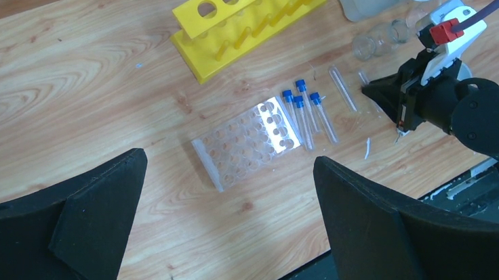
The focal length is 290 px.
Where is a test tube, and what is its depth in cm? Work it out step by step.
Pixel: (314, 97)
Endpoints: (313, 93), (336, 144)
Apparent size = √((336 - 313)² + (144 - 93)²) = 56 px
Actual size ≈ 8.6 cm
Depth = focal length × actual size / apparent size = 290 × 8.6 / 56 = 44.5 cm
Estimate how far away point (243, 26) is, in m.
0.414
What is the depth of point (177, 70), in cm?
40.7
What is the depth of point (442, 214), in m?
0.076
